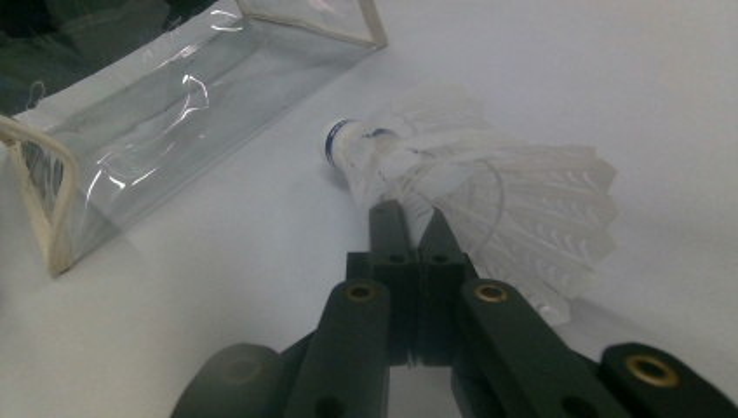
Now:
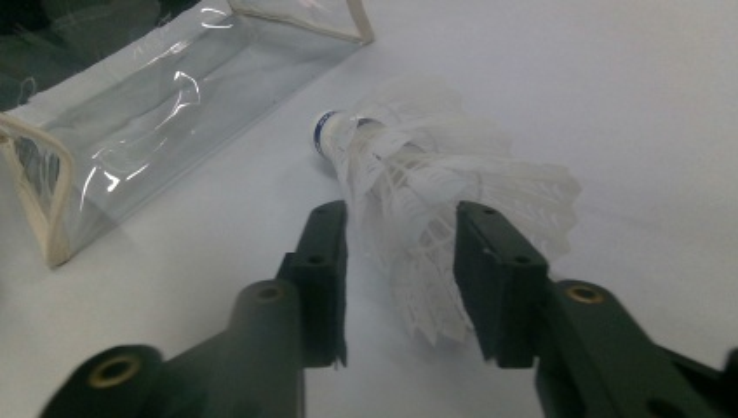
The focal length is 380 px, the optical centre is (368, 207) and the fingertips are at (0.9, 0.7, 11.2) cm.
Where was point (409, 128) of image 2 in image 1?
[426, 137]
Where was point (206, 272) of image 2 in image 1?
[212, 283]
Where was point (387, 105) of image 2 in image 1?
[402, 114]
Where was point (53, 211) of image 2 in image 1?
[55, 217]
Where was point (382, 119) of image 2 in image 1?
[396, 129]
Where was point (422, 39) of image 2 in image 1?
[437, 43]
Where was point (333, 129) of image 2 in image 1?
[345, 140]
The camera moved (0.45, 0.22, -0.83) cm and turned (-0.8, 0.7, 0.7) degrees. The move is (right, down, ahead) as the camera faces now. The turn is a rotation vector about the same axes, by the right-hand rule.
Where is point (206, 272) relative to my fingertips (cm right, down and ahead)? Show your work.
In image 1: (212, 283)
Lens distortion: small
With the camera's turn undone = (212, 283) rotated by (0.8, -0.7, -0.7) degrees = (208, 280)
Disparity in y = 280 - 272 = 8 px, too small to triangulate
Depth by eye ≈ 17.5 cm
Right of the camera = (x - centre x) · depth / focal length = (206 - 368) · 17.5 / 380 = -7.5 cm
Down from the camera = (y - centre y) · depth / focal length = (272 - 207) · 17.5 / 380 = 3.0 cm
From the fingertips = (right, down, depth) - fingertips = (-7.5, 3.0, 17.5) - (0.9, 0.7, 11.2) = (-8.4, 2.3, 6.3) cm
Between the fingers? no
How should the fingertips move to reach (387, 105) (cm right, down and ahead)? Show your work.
In image 1: (402, 114)
Lens distortion: small
With the camera's turn undone = (402, 114) rotated by (0.8, -0.7, -0.7) degrees = (396, 108)
Disparity in x = 396 - 387 = 9 px, too small to triangulate
Depth by eye ≈ 16.2 cm
Right of the camera = (x - centre x) · depth / focal length = (387 - 368) · 16.2 / 380 = 0.8 cm
Down from the camera = (y - centre y) · depth / focal length = (105 - 207) · 16.2 / 380 = -4.3 cm
From the fingertips = (right, down, depth) - fingertips = (0.8, -4.3, 16.2) - (0.9, 0.7, 11.2) = (-0.1, -5.0, 5.0) cm
Between the fingers? no
